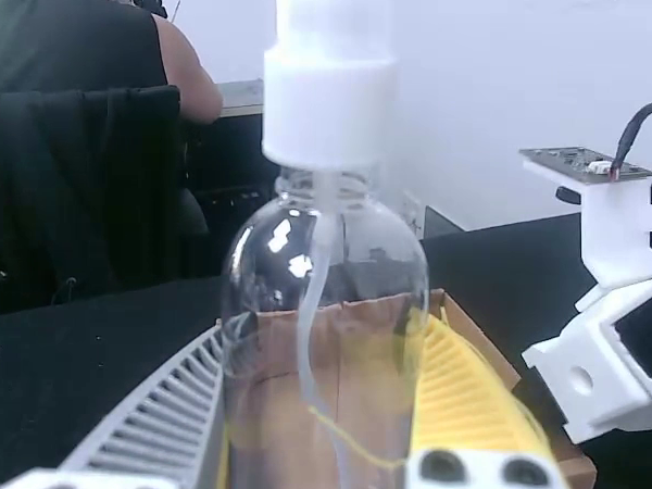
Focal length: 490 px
The bottle at (323, 305) is how far from point (291, 336) (centimetres)?
0.8 centimeters
Which is farther away in this picture, the bottle at (323, 305) or point (624, 442)?
A) point (624, 442)
B) the bottle at (323, 305)
A
How much distance separates the camera from point (358, 481)?
A) 16.8 centimeters
B) 9.5 centimeters
B
Tell me the distance from the viewpoint to point (338, 377).
A) 9.1 centimeters
B) 4.5 centimeters
C) 6.4 centimeters
D) 13.0 centimeters
A
Compute the depth of point (256, 387) in camera coordinates.
A) 19.6 centimeters
B) 85.4 centimeters
C) 40.9 centimeters
D) 9.4 centimeters
D
Report the depth value at point (310, 229).
A) 3.6 centimeters
B) 5.6 centimeters
C) 8.8 centimeters
C
depth of point (291, 336)
A) 8.9 centimeters
B) 2.1 centimeters
C) 4.4 centimeters
D) 1.0 centimeters
A
